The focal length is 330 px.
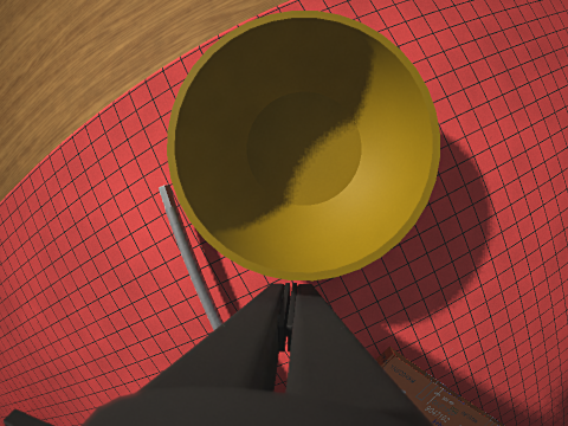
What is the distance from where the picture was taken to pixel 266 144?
140 millimetres

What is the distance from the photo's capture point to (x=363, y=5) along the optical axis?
13.2cm

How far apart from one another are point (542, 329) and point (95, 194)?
0.263 metres

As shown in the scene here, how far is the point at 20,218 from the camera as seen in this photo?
6.28 inches

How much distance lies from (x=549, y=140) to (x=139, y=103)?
0.698 feet

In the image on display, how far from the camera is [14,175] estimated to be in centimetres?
100.1

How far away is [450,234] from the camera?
14.2 centimetres

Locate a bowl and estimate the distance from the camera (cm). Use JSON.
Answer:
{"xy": [303, 146], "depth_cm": 13.9}

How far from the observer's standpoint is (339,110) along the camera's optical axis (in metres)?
0.136

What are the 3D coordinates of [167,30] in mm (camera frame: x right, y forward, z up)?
(-381, 898, 577)

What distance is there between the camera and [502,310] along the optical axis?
14.5cm

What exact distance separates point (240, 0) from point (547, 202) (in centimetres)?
102.1

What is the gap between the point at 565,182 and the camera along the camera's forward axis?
134 millimetres

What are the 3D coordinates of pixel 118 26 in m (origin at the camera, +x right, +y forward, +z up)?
(-0.574, 0.906, 0.627)

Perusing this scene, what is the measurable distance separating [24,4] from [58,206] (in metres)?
1.556
